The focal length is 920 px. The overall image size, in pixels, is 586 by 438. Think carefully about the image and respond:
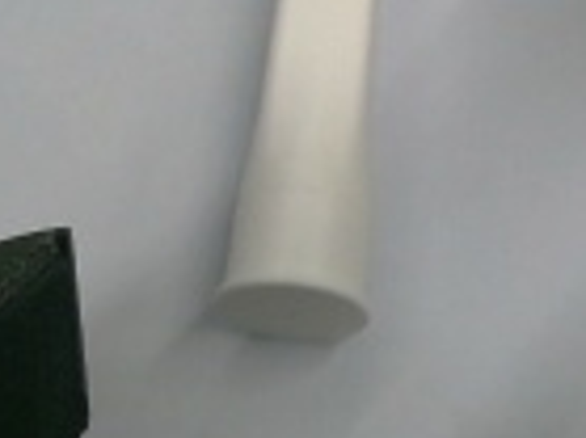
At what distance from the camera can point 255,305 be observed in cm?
15.7

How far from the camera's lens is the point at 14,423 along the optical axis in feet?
0.278

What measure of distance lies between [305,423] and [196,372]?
0.073 feet

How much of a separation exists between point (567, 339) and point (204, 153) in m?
0.081

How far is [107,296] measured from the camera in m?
0.176

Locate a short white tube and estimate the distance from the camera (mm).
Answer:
[309,124], 164 mm

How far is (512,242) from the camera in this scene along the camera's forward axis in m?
0.179

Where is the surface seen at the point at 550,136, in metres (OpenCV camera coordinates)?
(0.054, -0.017, 0.189)

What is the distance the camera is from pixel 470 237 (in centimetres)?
18.0

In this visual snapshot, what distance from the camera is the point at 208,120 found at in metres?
0.192

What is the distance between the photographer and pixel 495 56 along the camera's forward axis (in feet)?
0.647

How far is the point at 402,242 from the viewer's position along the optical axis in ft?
0.589

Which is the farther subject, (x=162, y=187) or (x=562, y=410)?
(x=162, y=187)

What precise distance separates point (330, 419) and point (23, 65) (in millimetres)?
99

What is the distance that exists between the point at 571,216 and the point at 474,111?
3.0 cm

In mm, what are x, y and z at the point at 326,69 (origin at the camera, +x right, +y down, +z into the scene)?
(7, -28, 171)
